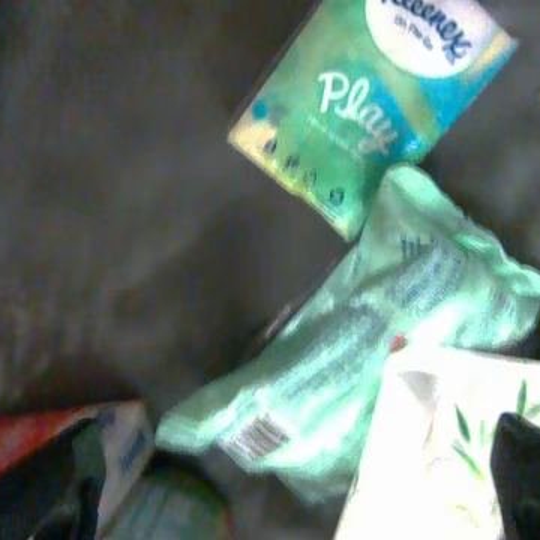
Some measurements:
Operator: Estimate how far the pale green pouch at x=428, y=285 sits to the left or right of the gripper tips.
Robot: right by 4 centimeters
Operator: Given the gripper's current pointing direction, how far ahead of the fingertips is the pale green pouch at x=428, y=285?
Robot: approx. 6 centimeters
